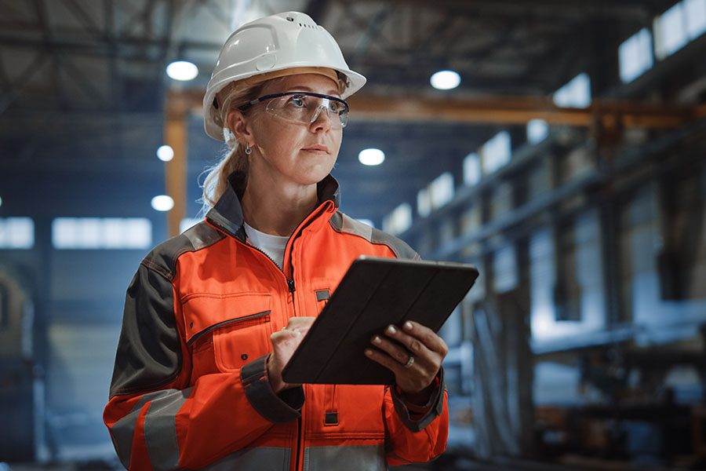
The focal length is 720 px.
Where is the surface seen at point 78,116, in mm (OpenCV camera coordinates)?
(-6539, -2826, 17062)

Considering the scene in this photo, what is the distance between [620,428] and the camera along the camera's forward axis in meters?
8.73

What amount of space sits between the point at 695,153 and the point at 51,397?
16.7m

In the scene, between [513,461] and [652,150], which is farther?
[652,150]

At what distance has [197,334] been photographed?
1.54m

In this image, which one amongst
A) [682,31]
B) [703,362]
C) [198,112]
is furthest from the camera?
[682,31]

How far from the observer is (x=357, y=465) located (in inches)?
60.3

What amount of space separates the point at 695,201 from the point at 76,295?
1501 cm

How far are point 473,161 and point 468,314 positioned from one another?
14.6 feet

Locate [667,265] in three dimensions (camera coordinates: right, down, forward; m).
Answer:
(5.06, 0.49, 11.55)

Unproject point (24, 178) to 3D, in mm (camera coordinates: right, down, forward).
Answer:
(-8187, -1418, 17891)

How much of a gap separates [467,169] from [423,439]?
16.8 meters

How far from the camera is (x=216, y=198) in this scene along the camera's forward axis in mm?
1922

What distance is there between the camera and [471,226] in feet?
61.9

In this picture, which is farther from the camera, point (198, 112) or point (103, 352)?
point (103, 352)

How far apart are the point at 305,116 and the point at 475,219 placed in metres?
17.2

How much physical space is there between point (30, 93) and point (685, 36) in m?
13.2

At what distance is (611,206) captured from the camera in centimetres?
1313

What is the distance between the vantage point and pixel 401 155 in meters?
16.5

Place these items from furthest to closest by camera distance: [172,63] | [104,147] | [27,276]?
[104,147] > [27,276] > [172,63]

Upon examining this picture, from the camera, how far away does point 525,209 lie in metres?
15.7

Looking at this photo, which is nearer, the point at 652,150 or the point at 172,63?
the point at 172,63

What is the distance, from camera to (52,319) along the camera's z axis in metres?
18.8
